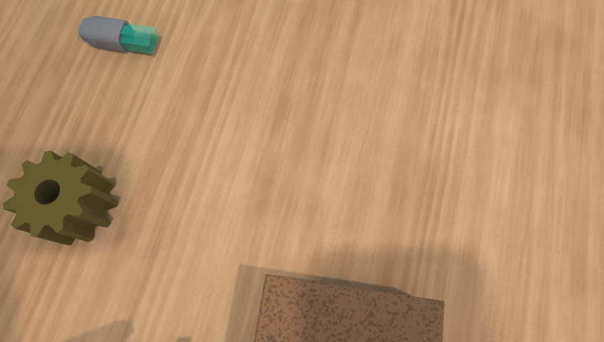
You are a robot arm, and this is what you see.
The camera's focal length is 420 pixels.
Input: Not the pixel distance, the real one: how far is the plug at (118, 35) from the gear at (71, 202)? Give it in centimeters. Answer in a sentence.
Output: A straight line from the plug at (118, 35) to the gear at (71, 202) would be 8.9 centimetres long.
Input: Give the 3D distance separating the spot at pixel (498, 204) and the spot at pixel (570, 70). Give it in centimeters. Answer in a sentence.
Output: Measured point to point, the spot at pixel (498, 204) and the spot at pixel (570, 70) are 7.9 centimetres apart.
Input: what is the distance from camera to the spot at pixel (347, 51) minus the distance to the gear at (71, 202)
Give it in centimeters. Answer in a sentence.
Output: The front-to-back separation from the gear at (71, 202) back to the spot at pixel (347, 51) is 4.4 centimetres.
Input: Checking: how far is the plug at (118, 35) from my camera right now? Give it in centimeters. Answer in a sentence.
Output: The estimated depth of the plug at (118, 35) from the camera is 20.8 centimetres.
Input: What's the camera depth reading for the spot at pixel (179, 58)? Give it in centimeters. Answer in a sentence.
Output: The depth of the spot at pixel (179, 58) is 21.7 centimetres.
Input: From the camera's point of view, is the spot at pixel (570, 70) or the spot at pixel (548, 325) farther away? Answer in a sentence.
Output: Comparing the spot at pixel (570, 70) and the spot at pixel (548, 325), the more distant object is the spot at pixel (570, 70).
